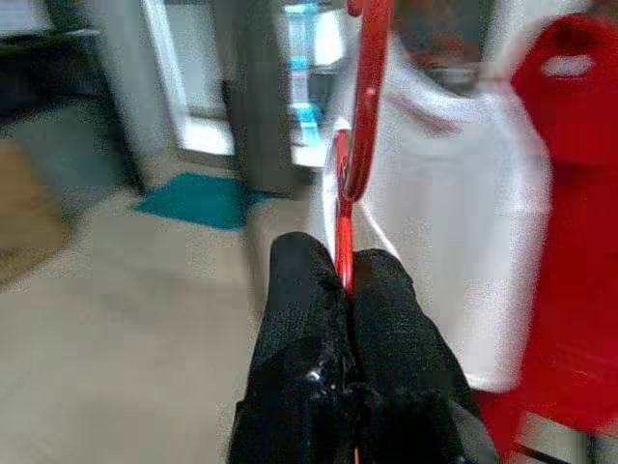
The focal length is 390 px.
<question>Depth reading at the spot at (446, 153), in millimetres?</question>
<answer>361</answer>
<question>What is the distance between the camera and the spot at (363, 146), in millimetres?</question>
<answer>71</answer>
<question>depth from camera for the spot at (492, 251)
Use millimetres.</question>
<answer>321</answer>
<question>Range to the spot at (508, 286), in millimetres?</question>
<answer>319</answer>
<question>At what distance from the camera does the spot at (345, 341) appear, in millimetres?</question>
<answer>63</answer>
<question>How far is the spot at (475, 114) from me, looking through this camera, in millimetres?</question>
<answer>319</answer>
